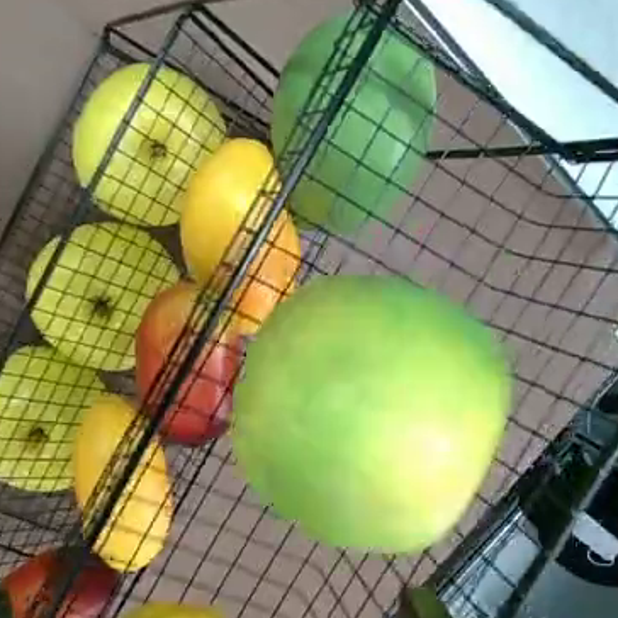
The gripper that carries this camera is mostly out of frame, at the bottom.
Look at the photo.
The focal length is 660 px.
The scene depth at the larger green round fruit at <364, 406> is 20.0 cm.
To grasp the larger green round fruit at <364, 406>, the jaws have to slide right.
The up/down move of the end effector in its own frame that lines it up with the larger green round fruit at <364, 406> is 3.5 cm up.
